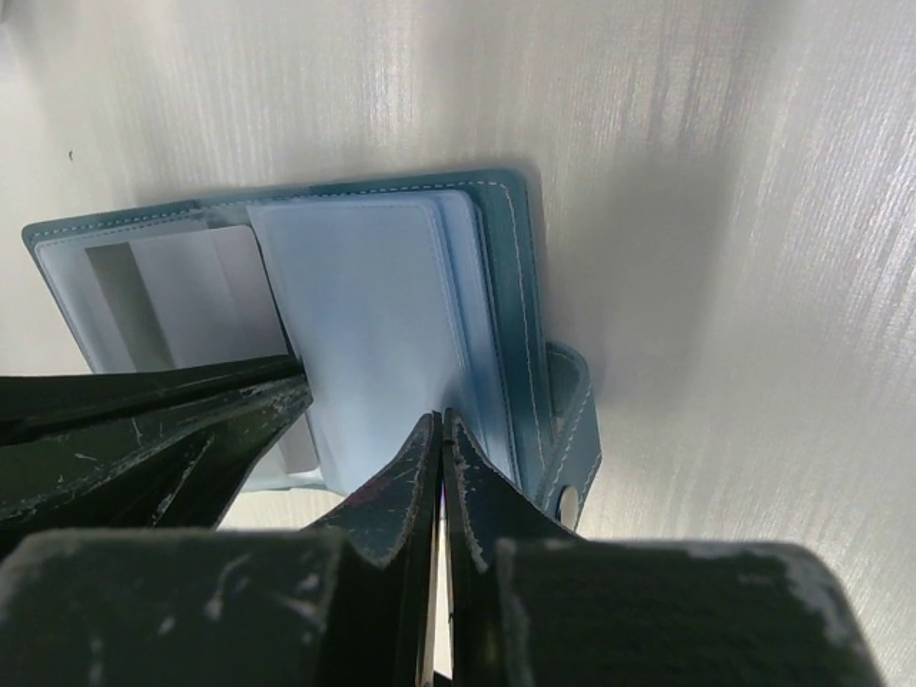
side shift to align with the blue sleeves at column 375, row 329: left 1.7 cm
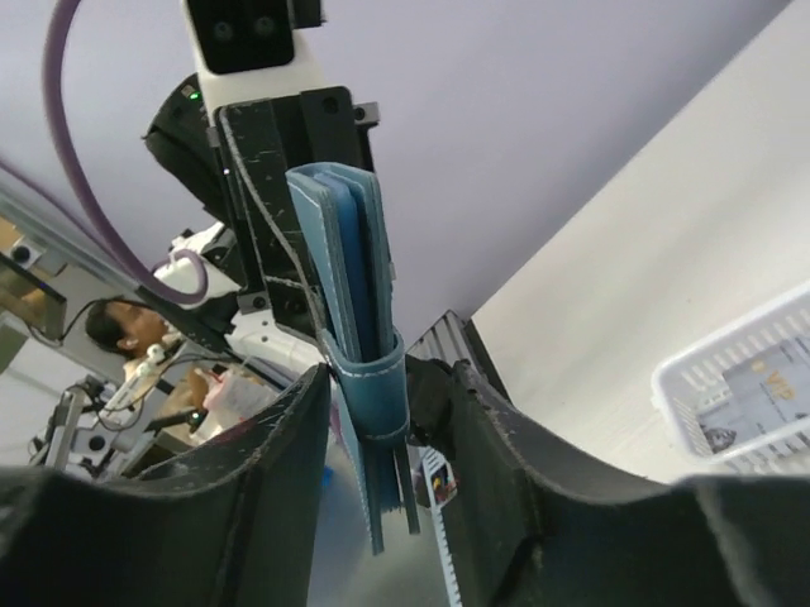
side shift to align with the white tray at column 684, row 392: right 24.9 cm
